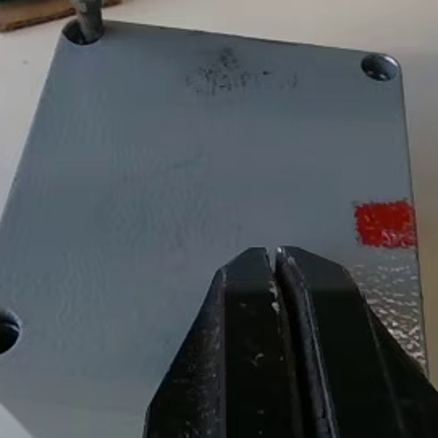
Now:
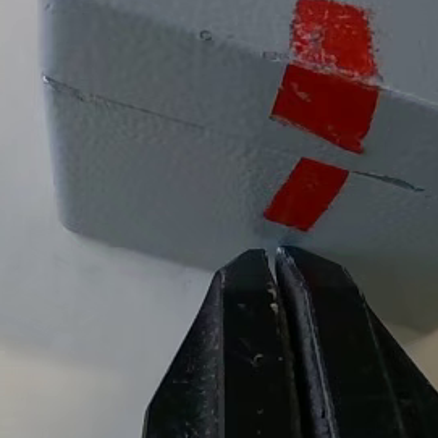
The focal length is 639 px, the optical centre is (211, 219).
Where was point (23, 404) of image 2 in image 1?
out of view
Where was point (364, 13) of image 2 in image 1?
hidden
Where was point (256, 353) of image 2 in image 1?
on the gripper
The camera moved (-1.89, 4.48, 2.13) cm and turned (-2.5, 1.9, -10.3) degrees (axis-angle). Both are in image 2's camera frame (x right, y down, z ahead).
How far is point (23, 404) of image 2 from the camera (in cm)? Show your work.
Same point in image 1: out of view, so can't triangulate
Estimated depth: about 9.9 cm
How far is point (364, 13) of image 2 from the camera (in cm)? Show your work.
Same point in image 1: hidden, so can't triangulate
Estimated depth: about 7.0 cm
